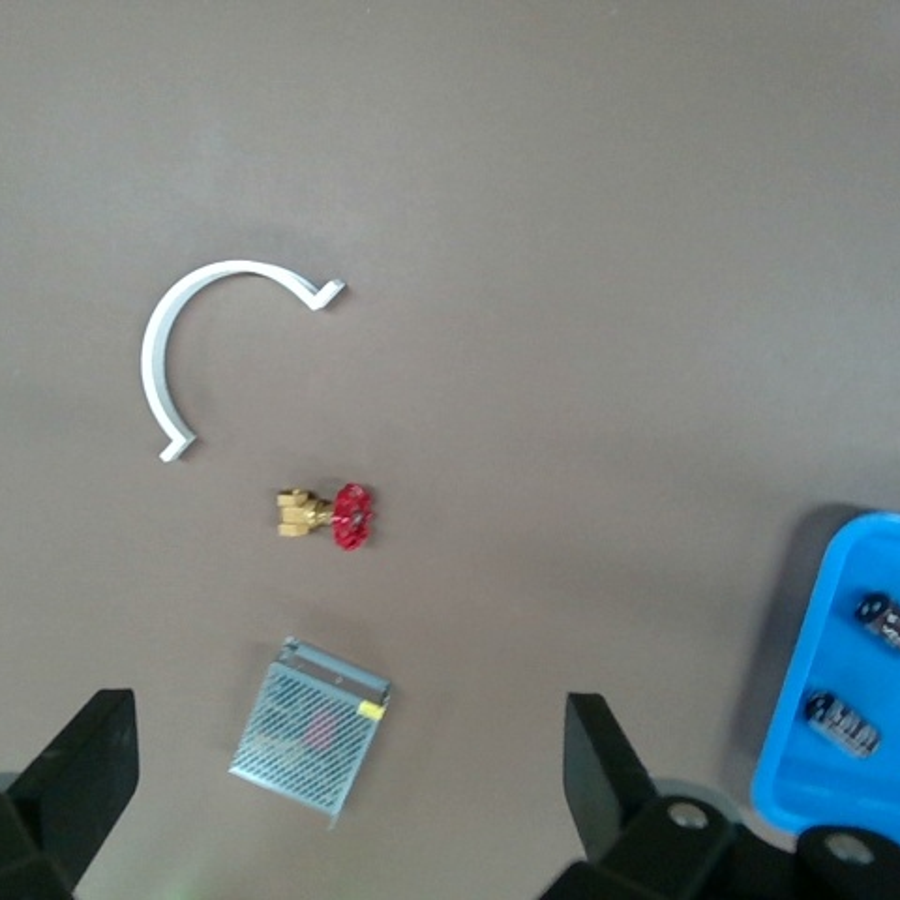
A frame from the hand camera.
Question: Say the move that gets the fingers lined up with the white curved clip.
A) right: 4.9 centimetres and up: 14.8 centimetres
B) left: 4.9 centimetres and up: 14.8 centimetres
C) right: 4.9 centimetres and down: 14.8 centimetres
D) left: 4.9 centimetres and down: 14.8 centimetres
Answer: B

Question: How deep is the white curved clip relative to the fingertips, in the gripper's pointing direction?
A) 22.6 centimetres
B) 69.7 centimetres
C) 39.7 centimetres
D) 12.9 centimetres
Answer: C

